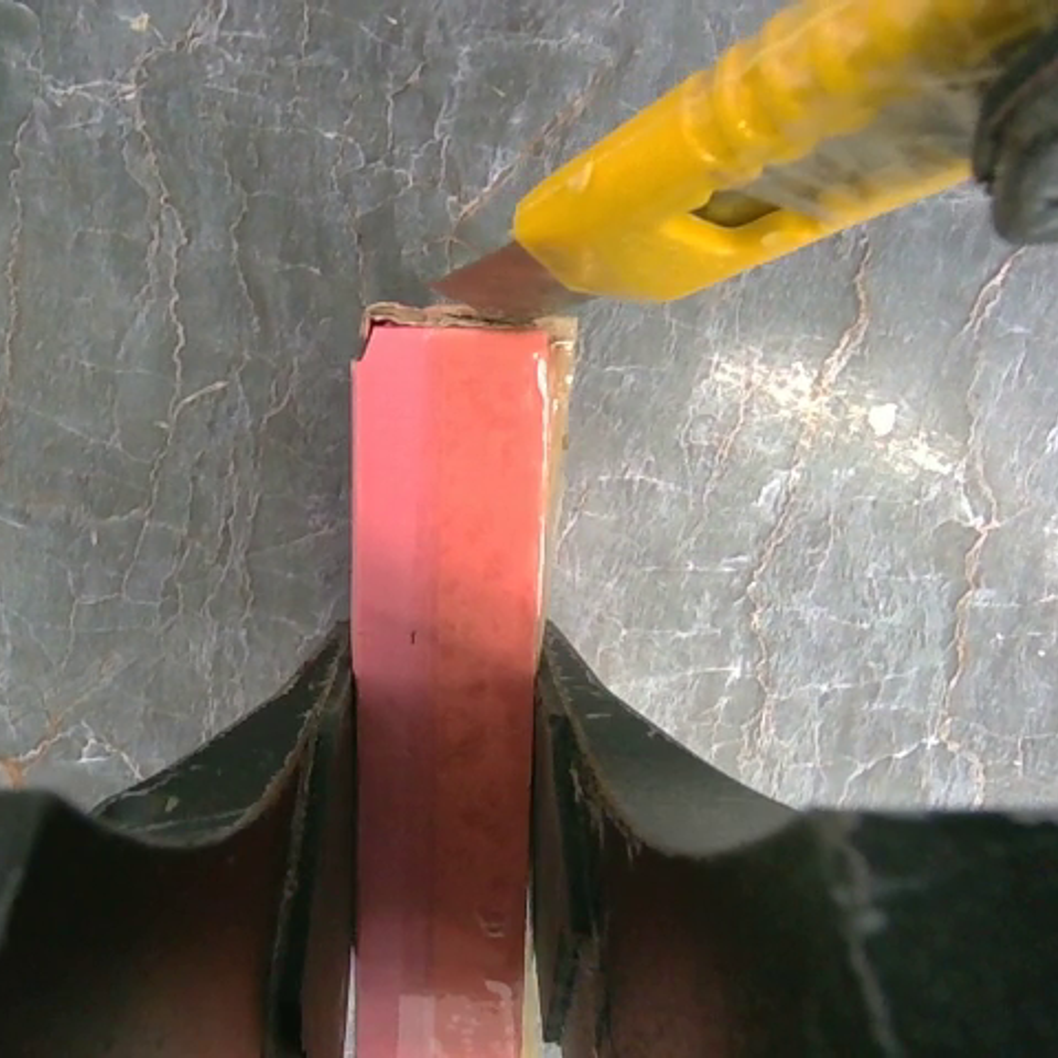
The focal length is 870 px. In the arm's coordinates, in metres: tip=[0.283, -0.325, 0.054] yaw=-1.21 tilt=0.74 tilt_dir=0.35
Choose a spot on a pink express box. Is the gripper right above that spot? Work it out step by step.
Pink express box: at (446, 574)
Where the gripper would land: (445, 644)
Offset right in the picture ≈ 0.001 m
Offset up in the picture ≈ 0.019 m
Picture right, in the arm's axes = (cos(yaw), sin(yaw)) = (cos(-1.21), sin(-1.21)) = (0.353, -0.936)
Picture up, in the arm's axes = (-sin(yaw), cos(yaw)) = (0.936, 0.353)
Move = offset right × picture right + offset up × picture up = 0.001 × (0.353, -0.936) + 0.019 × (0.936, 0.353) = (0.018, 0.006) m
Target = tip + move = (0.283, -0.325) + (0.018, 0.006) = (0.301, -0.319) m
Length of the move = √(0.018² + 0.006²) = 0.019 m
Lined up (within 0.02 m)? 0.019 < 0.02, so yes
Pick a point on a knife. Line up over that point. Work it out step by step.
Knife: at (776, 137)
Where the gripper would land: (445, 644)
Offset right in the picture ≈ 0.024 m
Offset up in the picture ≈ 0.059 m
Picture right, in the arm's axes = (cos(yaw), sin(yaw)) = (cos(-1.21), sin(-1.21)) = (0.353, -0.936)
Picture up, in the arm's axes = (-sin(yaw), cos(yaw)) = (0.936, 0.353)
Move = offset right × picture right + offset up × picture up = 0.024 × (0.353, -0.936) + 0.059 × (0.936, 0.353) = (0.064, -0.002) m
Target = tip + move = (0.283, -0.325) + (0.064, -0.002) = (0.347, -0.327) m
Length of the move = √(0.064² + (-0.002)²) = 0.064 m
Lined up before the move (within 0.02 m)? 0.064 ≥ 0.02, so no
